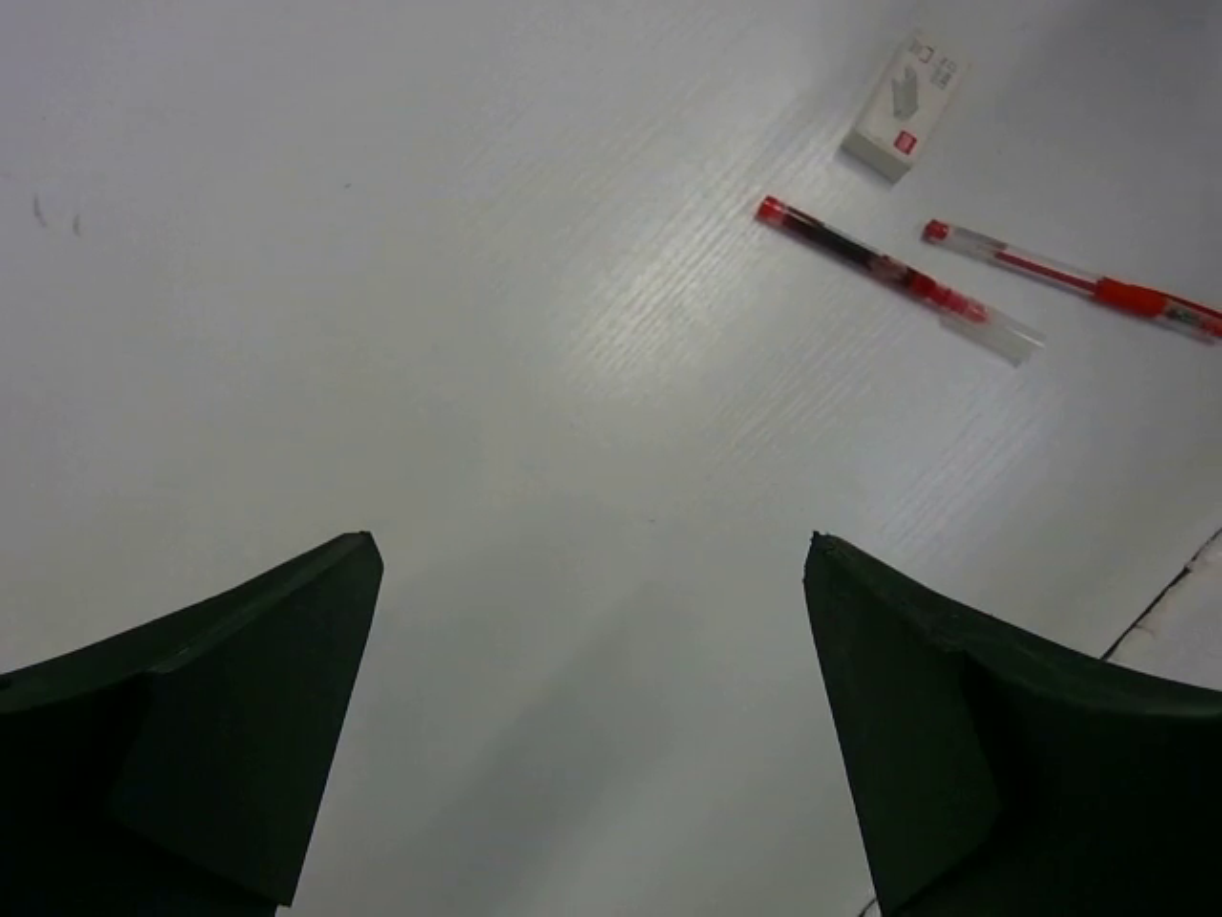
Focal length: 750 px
Q1. If the image centre were the origin and the x-axis pointed left, would the whitish eraser's x value be negative or positive?
A1. negative

Q2. Which side, left or right, should the arm veer to avoid clipping the whitish eraser?
A2. left

